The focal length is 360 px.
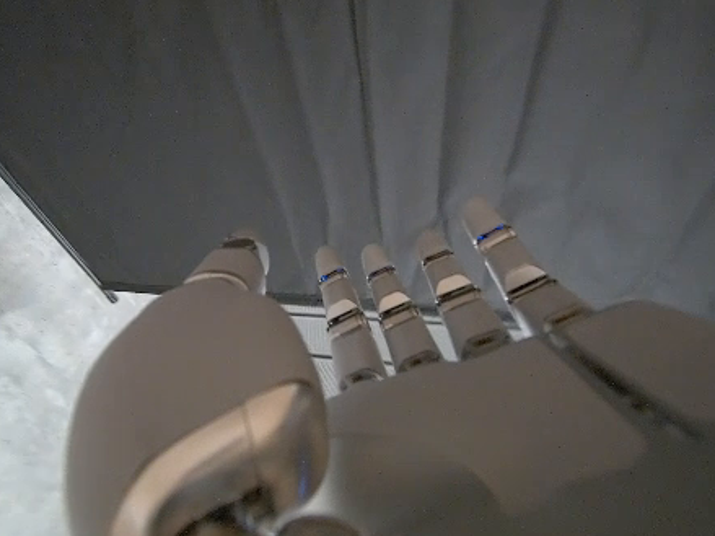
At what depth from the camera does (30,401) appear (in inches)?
34.81

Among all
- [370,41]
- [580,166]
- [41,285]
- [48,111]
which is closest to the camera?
[370,41]

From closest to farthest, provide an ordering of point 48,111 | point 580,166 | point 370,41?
1. point 370,41
2. point 580,166
3. point 48,111

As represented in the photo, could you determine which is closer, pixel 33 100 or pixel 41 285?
pixel 33 100

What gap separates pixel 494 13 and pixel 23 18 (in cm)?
58.9

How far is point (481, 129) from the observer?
45.9 cm

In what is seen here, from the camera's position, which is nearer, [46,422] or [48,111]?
[48,111]

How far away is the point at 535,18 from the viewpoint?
1.262 ft

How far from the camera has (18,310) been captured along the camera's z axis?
84.5cm

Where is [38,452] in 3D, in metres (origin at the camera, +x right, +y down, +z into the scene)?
(-0.910, 0.482, 0.914)

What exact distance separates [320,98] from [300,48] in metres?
0.055

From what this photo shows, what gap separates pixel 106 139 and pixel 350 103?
0.417 metres

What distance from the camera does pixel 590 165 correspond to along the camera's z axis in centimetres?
47.0

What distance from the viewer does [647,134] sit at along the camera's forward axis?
441mm

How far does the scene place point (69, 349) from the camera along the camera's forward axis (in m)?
0.987

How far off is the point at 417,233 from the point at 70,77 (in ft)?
1.822

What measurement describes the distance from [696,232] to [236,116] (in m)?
0.607

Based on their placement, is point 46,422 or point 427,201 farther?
point 46,422

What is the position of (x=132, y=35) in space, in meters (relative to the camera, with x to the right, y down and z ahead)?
(-0.287, -0.271, 0.440)

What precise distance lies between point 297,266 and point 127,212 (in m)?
0.349

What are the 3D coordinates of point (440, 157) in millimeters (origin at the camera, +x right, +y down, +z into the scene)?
(103, -130, 486)

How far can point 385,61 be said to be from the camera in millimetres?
423

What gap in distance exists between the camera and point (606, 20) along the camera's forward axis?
38.0cm
